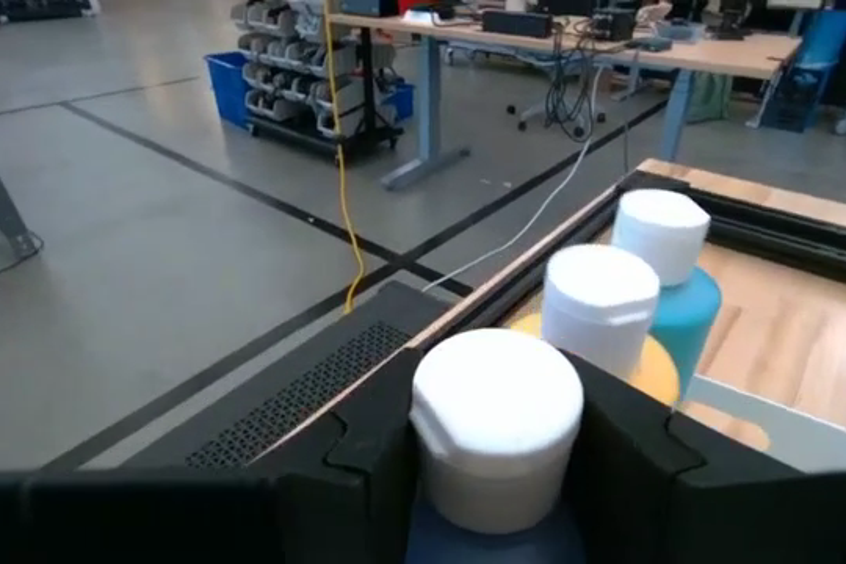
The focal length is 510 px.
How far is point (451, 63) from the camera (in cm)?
487.6
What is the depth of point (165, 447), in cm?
46.6
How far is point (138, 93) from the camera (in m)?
3.989
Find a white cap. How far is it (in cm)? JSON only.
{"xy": [660, 229], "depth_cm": 14.9}
